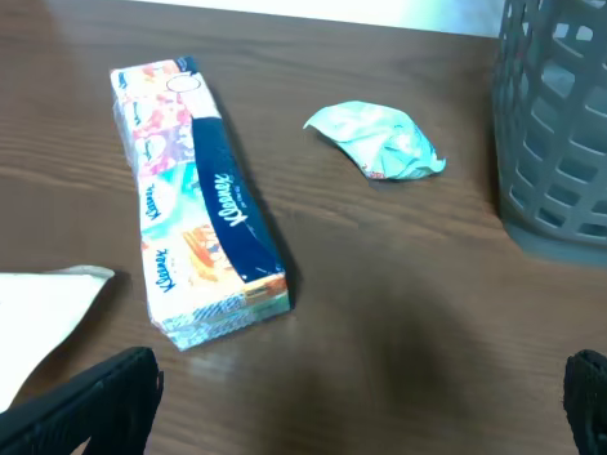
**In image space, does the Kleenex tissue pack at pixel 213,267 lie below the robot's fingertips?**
no

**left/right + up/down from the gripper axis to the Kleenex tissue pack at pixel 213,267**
left: 8 cm; down: 5 cm

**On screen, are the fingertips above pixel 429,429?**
yes

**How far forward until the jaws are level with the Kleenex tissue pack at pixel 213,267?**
13 cm

